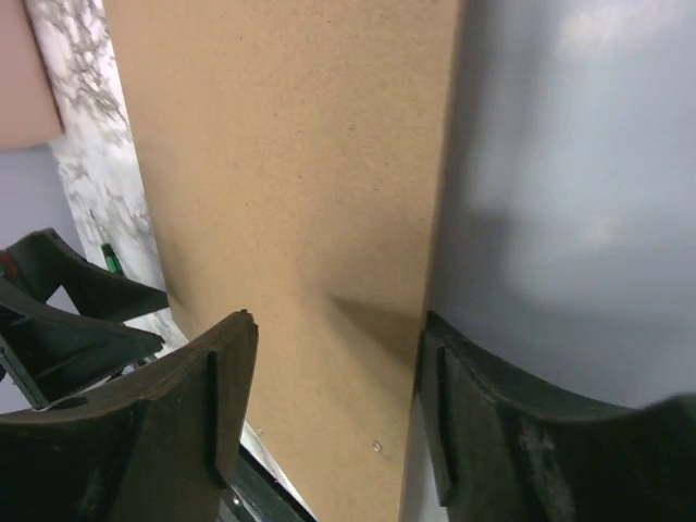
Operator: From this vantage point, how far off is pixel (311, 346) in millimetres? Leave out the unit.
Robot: 203
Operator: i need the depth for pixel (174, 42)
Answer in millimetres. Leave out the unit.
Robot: 224
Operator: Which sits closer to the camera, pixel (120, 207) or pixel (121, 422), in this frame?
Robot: pixel (121, 422)
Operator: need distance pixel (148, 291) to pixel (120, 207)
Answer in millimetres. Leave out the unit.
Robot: 105
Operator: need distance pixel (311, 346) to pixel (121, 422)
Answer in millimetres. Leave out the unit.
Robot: 143
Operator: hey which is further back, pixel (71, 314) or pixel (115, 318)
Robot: pixel (115, 318)
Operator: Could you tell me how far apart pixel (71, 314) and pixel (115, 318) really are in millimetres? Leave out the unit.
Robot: 99
